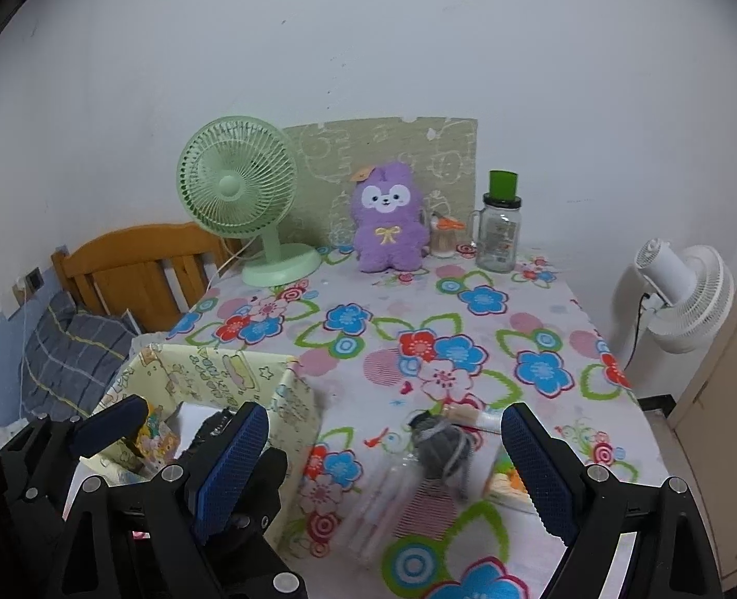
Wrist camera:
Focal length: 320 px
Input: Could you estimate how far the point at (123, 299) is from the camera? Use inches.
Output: 34.3 in
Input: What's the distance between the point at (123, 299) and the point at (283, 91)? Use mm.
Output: 856 mm
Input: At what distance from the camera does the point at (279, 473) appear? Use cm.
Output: 11.0 cm
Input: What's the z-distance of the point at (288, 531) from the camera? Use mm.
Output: 214 mm
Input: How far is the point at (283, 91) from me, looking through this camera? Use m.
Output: 0.562 m
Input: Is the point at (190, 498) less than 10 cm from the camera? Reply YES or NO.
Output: YES
